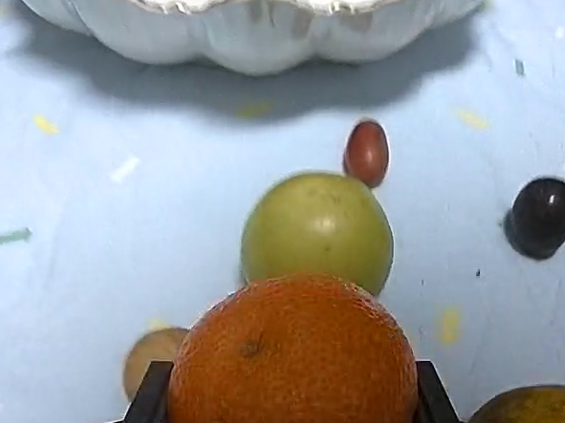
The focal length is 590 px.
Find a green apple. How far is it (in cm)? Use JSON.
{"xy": [316, 231], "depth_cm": 16.6}
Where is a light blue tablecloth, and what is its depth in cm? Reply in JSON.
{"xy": [68, 245], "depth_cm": 20.3}
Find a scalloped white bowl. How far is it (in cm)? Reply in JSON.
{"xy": [249, 26], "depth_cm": 20.1}
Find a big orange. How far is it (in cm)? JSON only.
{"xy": [293, 394], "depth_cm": 8.8}
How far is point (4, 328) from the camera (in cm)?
18.0
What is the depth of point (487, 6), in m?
0.32
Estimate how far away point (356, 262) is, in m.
0.17
